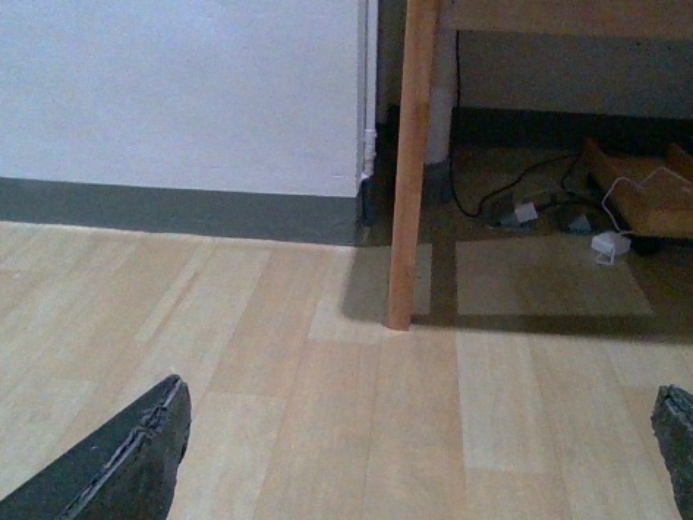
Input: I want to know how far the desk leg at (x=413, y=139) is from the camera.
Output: about 0.86 m
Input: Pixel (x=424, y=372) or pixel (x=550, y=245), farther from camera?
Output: pixel (x=550, y=245)
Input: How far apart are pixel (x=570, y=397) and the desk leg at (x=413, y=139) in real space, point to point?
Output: about 0.44 m
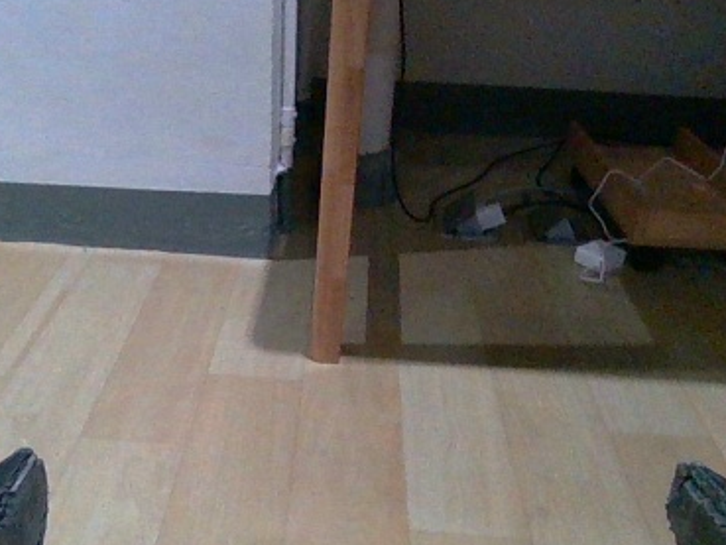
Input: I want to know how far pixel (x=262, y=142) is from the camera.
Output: about 1.13 m
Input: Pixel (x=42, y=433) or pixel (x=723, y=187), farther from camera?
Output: pixel (x=723, y=187)
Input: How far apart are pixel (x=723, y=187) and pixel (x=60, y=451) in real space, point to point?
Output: about 1.17 m
